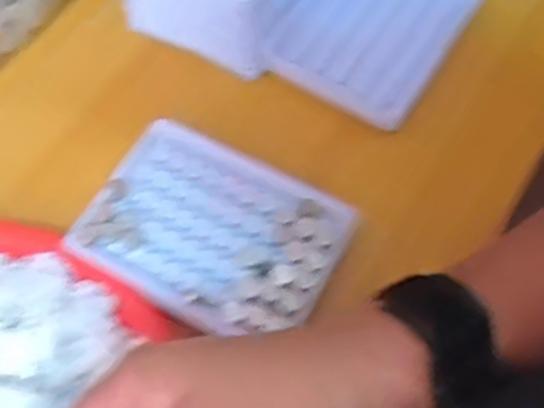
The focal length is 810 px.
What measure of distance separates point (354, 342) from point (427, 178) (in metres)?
0.217

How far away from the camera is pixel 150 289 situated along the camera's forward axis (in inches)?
16.68

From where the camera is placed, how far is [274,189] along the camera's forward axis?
457 millimetres

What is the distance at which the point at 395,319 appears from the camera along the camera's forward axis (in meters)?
0.335

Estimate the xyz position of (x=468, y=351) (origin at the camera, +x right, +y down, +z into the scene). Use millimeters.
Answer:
(79, 59, 334)

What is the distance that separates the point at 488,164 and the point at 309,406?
0.261m

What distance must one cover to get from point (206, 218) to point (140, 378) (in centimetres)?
14.6

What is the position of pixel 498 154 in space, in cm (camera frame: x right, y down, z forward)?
(14.1, -3.1, 51.1)

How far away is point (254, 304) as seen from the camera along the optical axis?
0.420 m

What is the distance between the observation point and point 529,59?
519mm

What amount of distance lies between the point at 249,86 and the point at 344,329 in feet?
0.767

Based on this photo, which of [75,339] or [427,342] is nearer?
[427,342]

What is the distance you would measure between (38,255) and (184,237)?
0.078 m

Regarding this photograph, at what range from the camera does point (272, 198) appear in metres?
0.454

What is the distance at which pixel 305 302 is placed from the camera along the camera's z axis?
422 mm

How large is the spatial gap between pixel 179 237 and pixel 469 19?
23.6 cm

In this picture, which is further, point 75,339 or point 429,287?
point 75,339

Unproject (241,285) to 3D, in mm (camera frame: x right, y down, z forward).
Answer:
(-16, 42, 426)

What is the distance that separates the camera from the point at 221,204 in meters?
0.454

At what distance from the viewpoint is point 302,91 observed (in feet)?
1.676
